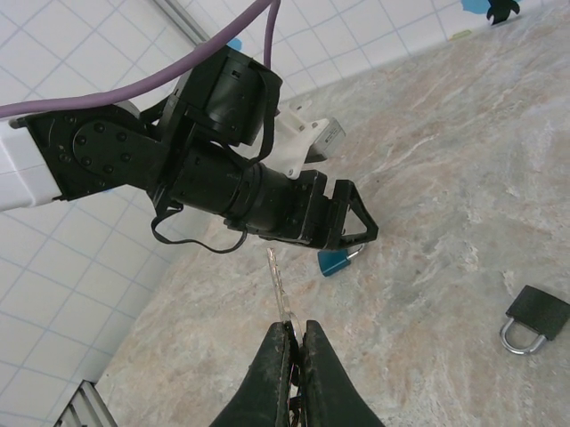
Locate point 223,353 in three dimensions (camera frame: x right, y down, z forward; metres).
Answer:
(-0.086, 0.185, 0.458)

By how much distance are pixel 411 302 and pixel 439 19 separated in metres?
0.47

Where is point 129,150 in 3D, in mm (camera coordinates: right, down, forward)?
(-104, -41, 227)

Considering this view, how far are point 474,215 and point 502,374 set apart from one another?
14.7cm

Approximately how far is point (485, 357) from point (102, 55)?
0.80 m

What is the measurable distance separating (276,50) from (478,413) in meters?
0.73

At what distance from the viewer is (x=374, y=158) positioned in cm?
49.0

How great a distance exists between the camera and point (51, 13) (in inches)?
24.89

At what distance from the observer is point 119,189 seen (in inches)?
28.03

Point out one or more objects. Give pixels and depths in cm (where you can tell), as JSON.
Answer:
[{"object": "key", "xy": [280, 287]}, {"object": "worktop", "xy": [463, 205], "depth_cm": 35.2}]

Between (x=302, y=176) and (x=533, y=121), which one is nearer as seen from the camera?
(x=302, y=176)

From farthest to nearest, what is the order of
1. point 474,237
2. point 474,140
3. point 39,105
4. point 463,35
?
1. point 463,35
2. point 474,140
3. point 474,237
4. point 39,105

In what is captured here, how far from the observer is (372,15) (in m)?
0.59

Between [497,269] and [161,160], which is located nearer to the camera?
[161,160]

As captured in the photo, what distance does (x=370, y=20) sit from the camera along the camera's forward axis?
0.60 metres

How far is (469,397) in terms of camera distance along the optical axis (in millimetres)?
255

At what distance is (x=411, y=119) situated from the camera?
0.49 meters

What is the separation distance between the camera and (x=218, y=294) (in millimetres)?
546
